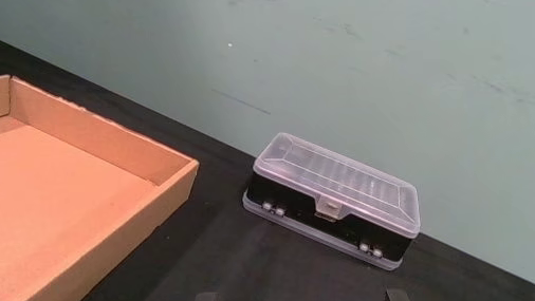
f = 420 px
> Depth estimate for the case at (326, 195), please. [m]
~0.363 m.
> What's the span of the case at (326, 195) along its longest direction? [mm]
~153 mm.
